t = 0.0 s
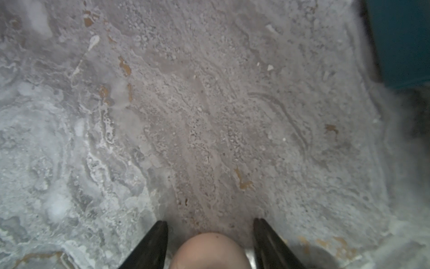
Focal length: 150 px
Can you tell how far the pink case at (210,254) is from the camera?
roughly 0.077 m
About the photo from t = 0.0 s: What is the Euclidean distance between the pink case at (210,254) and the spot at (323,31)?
roughly 0.134 m
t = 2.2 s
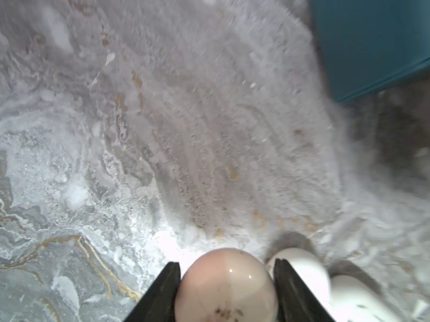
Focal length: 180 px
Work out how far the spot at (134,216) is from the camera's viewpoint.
roughly 0.141 m
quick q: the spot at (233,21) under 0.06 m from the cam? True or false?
false
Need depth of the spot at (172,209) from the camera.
roughly 0.142 m
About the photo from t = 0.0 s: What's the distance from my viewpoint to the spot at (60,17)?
roughly 0.091 m
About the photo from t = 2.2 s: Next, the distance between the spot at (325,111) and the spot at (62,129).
roughly 0.203 m
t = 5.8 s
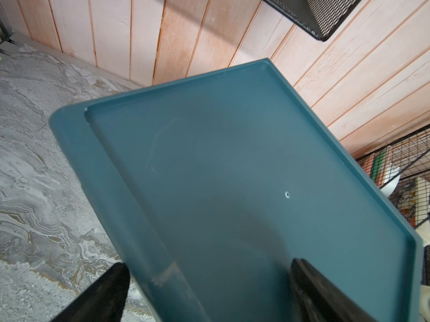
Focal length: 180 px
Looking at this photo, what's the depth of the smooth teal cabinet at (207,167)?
roughly 0.103 m
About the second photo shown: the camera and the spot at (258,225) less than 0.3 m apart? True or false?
true
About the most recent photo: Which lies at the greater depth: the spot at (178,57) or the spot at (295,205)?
the spot at (178,57)
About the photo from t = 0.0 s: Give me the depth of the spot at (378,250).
roughly 0.096 m
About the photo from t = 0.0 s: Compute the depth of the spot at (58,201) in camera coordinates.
roughly 0.092 m
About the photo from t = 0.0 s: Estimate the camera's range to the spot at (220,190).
roughly 0.094 m
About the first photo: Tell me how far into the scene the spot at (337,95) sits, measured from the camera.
roughly 0.095 m
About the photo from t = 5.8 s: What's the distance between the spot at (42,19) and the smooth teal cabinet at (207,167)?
roughly 0.456 m
